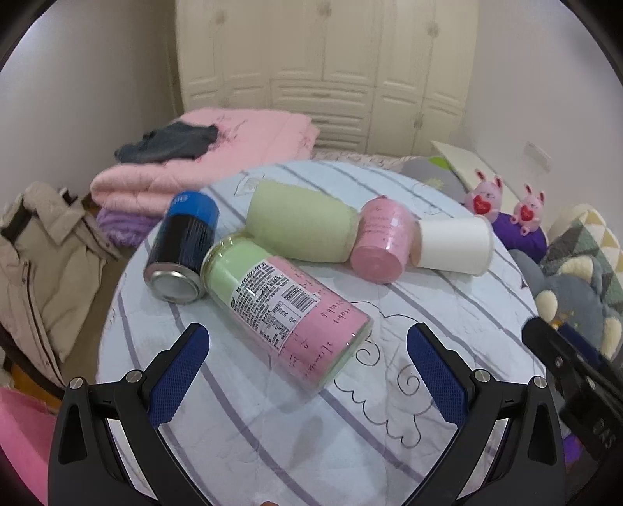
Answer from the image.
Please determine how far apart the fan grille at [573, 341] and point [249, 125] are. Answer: I don't see any fan grille in this image.
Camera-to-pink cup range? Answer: About 0.212 m.
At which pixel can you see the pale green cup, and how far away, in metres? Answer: [299, 222], 0.223 m
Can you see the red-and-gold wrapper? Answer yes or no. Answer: no
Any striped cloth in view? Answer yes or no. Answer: yes
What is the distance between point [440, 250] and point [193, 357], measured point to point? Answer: I'd say 0.238 m.
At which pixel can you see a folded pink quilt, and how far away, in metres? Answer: [219, 155], 0.817 m
